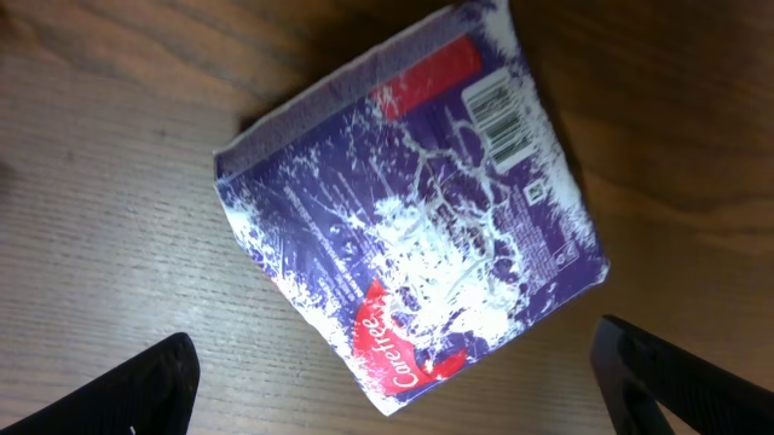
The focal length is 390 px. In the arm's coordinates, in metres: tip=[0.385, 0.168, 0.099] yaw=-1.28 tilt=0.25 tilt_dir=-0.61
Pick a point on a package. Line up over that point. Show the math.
Package: at (399, 192)
Spot straight below the gripper: (357, 276)
Gap right in the picture ~ 0.015 m
Gap up in the picture ~ 0.030 m
Picture right, in the arm's axes = (cos(yaw), sin(yaw)) = (cos(-1.28), sin(-1.28)) = (0.287, -0.958)
Picture up, in the arm's axes = (-sin(yaw), cos(yaw)) = (0.958, 0.287)
Move = gap right * picture right + gap up * picture up = 0.015 * (0.287, -0.958) + 0.030 * (0.958, 0.287) = (0.033, -0.006) m
Goal = tip + move = (0.385, 0.168) + (0.033, -0.006) = (0.418, 0.162) m
Distance to move = sqrt(0.033**2 + (-0.006)**2) = 0.034 m
Lined up before the move (within 0.02 m)? 0.034 >= 0.02, so no
